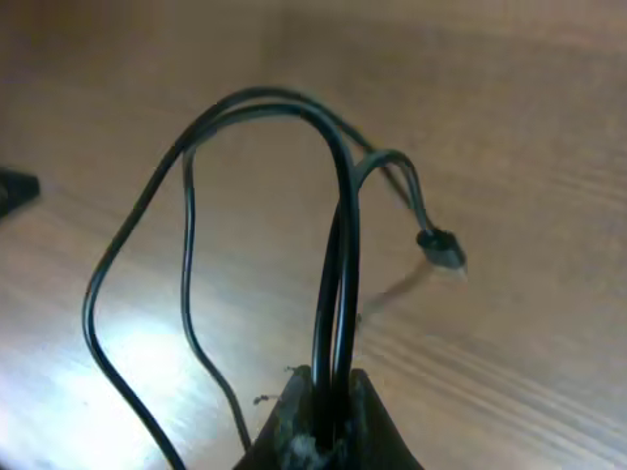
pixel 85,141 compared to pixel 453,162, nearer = pixel 453,162
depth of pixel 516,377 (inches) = 11.7
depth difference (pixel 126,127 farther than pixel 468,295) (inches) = 6.0
